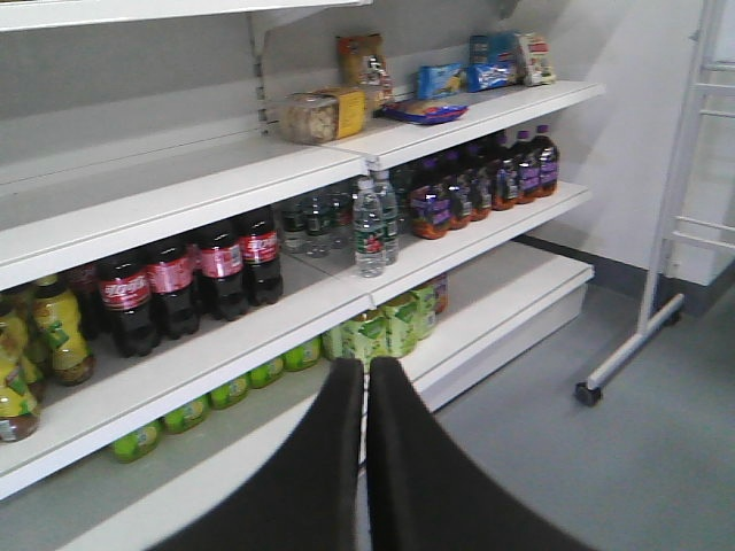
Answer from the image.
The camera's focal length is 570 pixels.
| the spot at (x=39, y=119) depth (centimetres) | 99.5 |
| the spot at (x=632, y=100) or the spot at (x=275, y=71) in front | spot at (x=275, y=71) |
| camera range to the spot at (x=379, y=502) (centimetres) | 8.7 |
